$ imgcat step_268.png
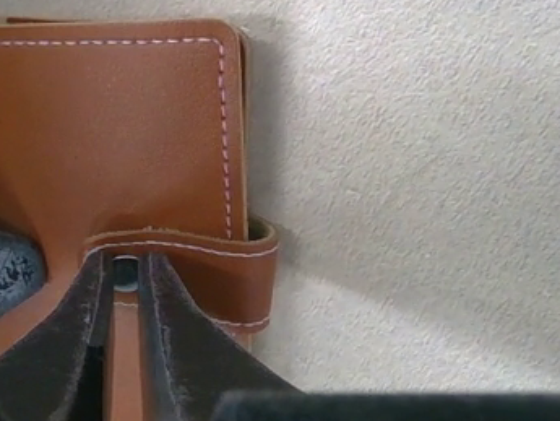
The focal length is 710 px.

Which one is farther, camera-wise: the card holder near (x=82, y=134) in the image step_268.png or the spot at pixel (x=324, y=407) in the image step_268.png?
the card holder near (x=82, y=134) in the image step_268.png
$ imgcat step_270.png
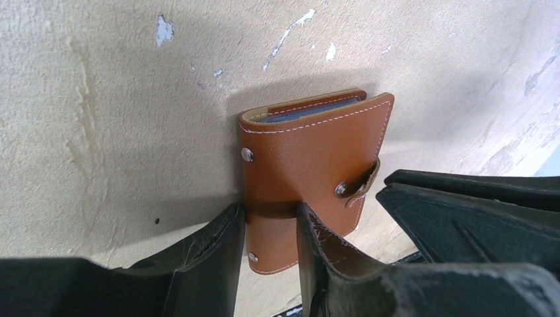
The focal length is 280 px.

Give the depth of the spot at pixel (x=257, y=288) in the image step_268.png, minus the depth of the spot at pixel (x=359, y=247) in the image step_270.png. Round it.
-5 inches
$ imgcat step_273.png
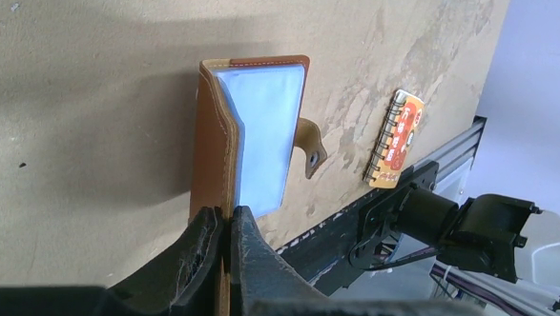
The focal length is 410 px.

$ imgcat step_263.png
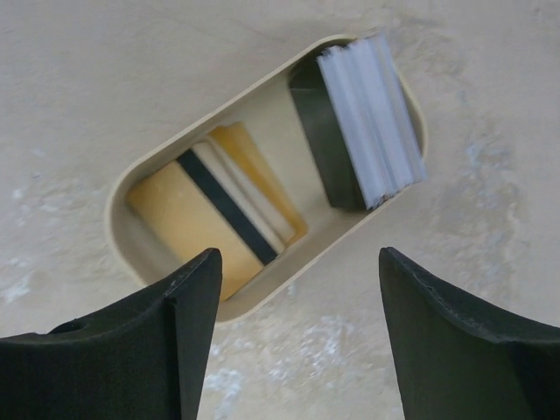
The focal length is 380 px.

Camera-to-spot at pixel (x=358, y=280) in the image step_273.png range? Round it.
roughly 21 inches
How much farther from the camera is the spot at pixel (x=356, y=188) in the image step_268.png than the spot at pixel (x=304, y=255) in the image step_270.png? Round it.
2 inches
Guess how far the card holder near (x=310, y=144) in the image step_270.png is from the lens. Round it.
roughly 5 inches
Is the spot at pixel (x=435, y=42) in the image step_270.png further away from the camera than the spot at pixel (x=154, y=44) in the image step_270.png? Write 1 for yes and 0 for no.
1
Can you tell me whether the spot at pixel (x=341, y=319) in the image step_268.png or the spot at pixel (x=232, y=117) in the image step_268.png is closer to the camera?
the spot at pixel (x=232, y=117) in the image step_268.png
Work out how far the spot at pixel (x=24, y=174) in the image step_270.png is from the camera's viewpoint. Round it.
roughly 4 inches
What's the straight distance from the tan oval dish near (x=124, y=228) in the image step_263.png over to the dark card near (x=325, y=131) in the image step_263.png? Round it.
roughly 5 inches
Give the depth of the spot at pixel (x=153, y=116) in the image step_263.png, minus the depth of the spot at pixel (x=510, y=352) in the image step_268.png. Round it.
3 inches
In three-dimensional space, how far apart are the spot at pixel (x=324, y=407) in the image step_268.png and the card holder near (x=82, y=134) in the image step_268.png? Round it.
roughly 5 inches
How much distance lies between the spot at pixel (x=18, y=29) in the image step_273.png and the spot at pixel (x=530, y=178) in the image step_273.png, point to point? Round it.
roughly 30 inches
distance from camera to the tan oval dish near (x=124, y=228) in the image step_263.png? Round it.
roughly 9 inches
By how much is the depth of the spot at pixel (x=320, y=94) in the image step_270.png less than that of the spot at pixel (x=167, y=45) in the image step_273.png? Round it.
3 inches
